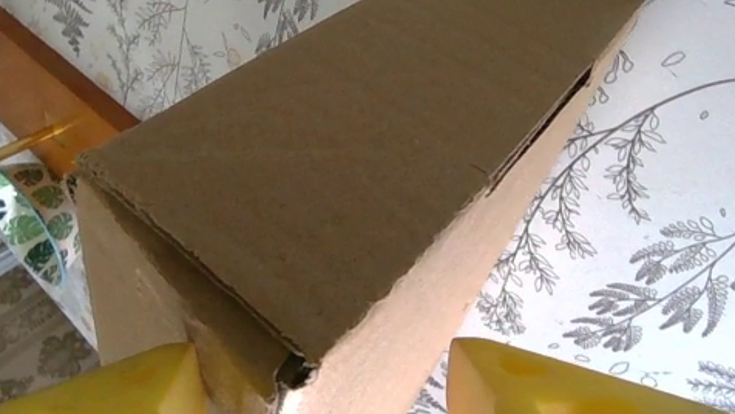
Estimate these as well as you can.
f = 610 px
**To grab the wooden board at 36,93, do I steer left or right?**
left

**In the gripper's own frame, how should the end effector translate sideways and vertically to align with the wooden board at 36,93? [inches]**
left: 8.5 inches / down: 3.6 inches

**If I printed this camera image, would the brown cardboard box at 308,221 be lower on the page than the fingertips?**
no

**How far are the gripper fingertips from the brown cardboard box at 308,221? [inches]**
0.9 inches

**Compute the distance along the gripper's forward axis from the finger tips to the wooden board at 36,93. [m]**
0.365 meters

